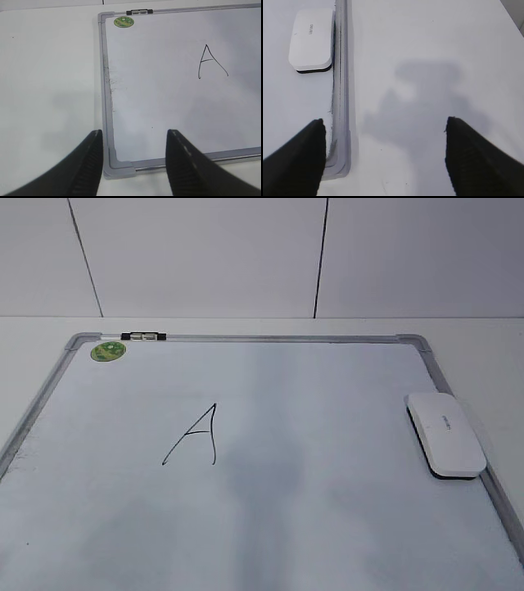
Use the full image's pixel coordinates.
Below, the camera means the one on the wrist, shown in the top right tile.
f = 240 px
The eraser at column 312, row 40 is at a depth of 36.8 centimetres.
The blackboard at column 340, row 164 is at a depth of 29.3 centimetres.
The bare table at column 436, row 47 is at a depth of 41.8 centimetres.
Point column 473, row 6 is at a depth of 47.4 centimetres.
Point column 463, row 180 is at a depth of 10.2 centimetres.
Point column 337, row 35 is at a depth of 41.6 centimetres.
